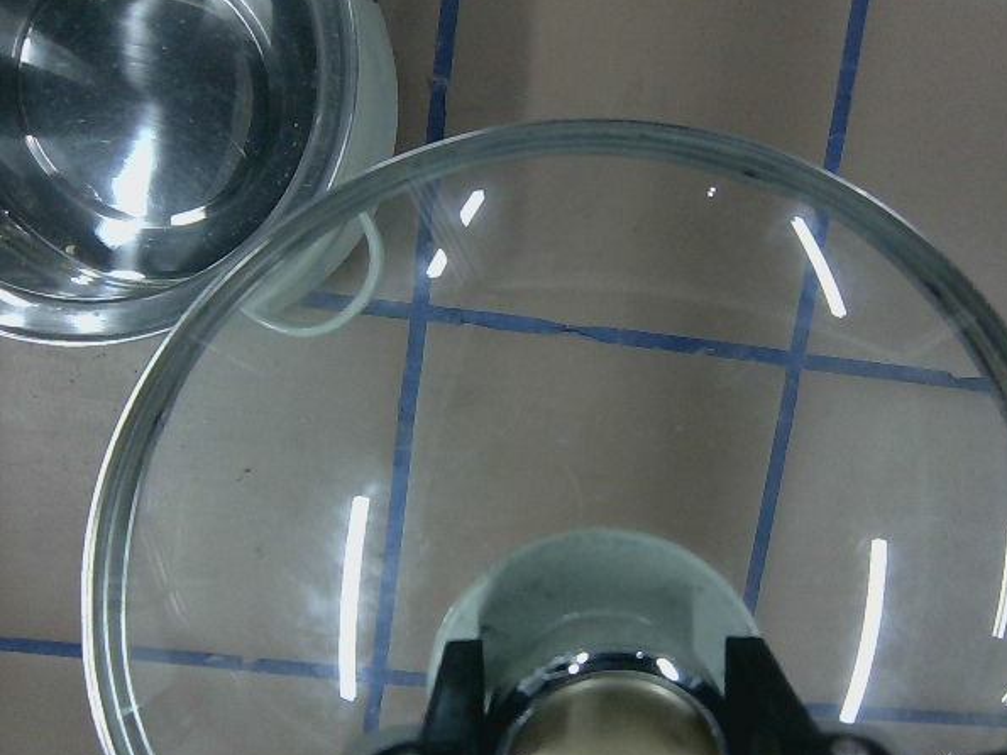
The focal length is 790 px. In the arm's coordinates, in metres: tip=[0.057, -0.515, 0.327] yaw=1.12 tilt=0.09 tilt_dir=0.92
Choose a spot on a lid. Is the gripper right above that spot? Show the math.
Lid: at (649, 329)
Going straight down, the gripper lands at: (603, 683)
Gap right in the picture ≈ 0.079 m
Gap up in the picture ≈ 0.061 m
Picture right, in the arm's axes = (cos(yaw), sin(yaw)) = (cos(1.12), sin(1.12)) = (0.436, 0.900)
Picture up, in the arm's axes = (-sin(yaw), cos(yaw)) = (-0.900, 0.436)
Move = gap right · picture right + gap up · picture up = 0.079 · (0.436, 0.900) + 0.061 · (-0.900, 0.436) = (-0.020, 0.098) m
Target = tip + move = (0.057, -0.515) + (-0.020, 0.098) = (0.037, -0.417) m
Distance to move = √((-0.020)² + 0.098²) = 0.100 m
Lined up (within 0.02 m)? 0.100 ≥ 0.02, so no
